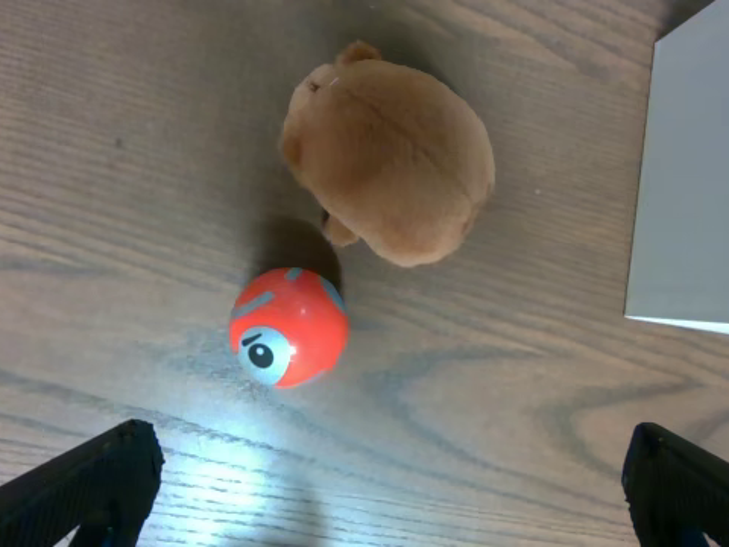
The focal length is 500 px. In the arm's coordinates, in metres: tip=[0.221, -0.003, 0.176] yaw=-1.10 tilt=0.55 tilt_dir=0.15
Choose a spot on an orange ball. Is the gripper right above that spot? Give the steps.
Orange ball: at (290, 328)
Going straight down, the gripper lands at: (326, 363)
Gap right in the image ≈ -0.017 m
Gap up in the image ≈ 0.017 m
Image right, in the arm's axes = (cos(yaw), sin(yaw)) = (cos(-1.10), sin(-1.10)) = (0.454, -0.891)
Image up, in the arm's axes = (-sin(yaw), cos(yaw)) = (0.891, 0.454)
Move = gap right · image right + gap up · image up = -0.017 · (0.454, -0.891) + 0.017 · (0.891, 0.454) = (0.007, 0.023) m
Target = tip + move = (0.221, -0.003) + (0.007, 0.023) = (0.228, 0.020) m
Length of the move = √(0.007² + 0.023²) = 0.024 m
Lined up (within 0.02 m)? 0.024 ≥ 0.02, so no
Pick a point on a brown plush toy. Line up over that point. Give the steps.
Brown plush toy: at (391, 160)
Going straight down, the gripper lands at: (326, 363)
Gap right in the image ≈ 0.023 m
Gap up in the image ≈ 0.090 m
Image right, in the arm's axes = (cos(yaw), sin(yaw)) = (cos(-1.10), sin(-1.10)) = (0.454, -0.891)
Image up, in the arm's axes = (-sin(yaw), cos(yaw)) = (0.891, 0.454)
Move = gap right · image right + gap up · image up = 0.023 · (0.454, -0.891) + 0.090 · (0.891, 0.454) = (0.091, 0.020) m
Target = tip + move = (0.221, -0.003) + (0.091, 0.020) = (0.312, 0.017) m
Length of the move = √(0.091² + 0.020²) = 0.093 m
Lined up already (within 0.02 m)? 0.093 ≥ 0.02, so no
